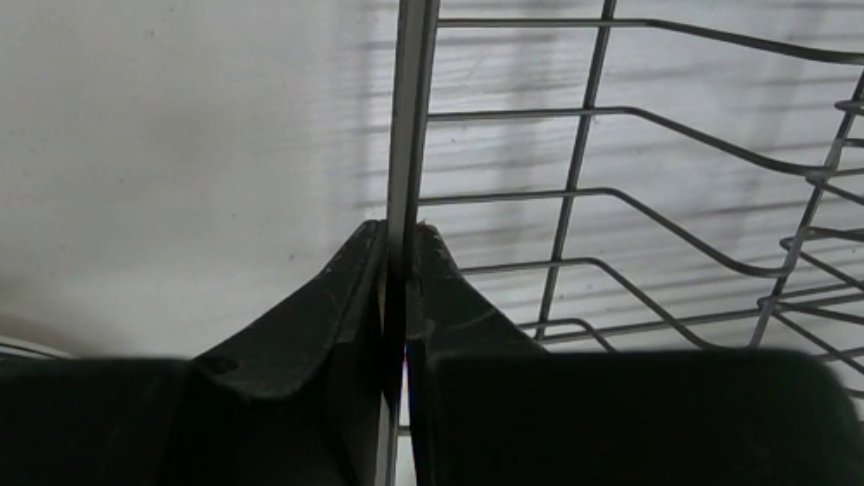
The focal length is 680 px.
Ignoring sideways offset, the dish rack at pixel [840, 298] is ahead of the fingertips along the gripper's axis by 0.079 meters.
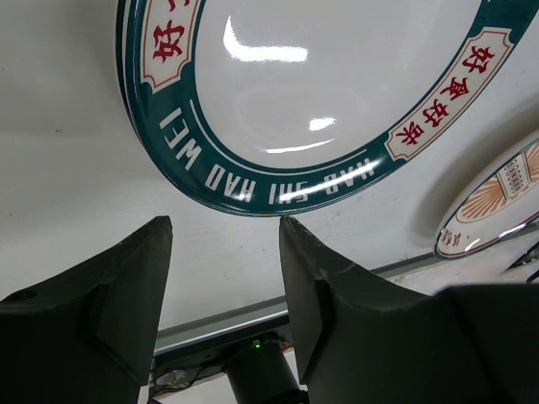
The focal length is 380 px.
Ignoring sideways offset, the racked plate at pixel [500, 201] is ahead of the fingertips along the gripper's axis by 0.148 meters.
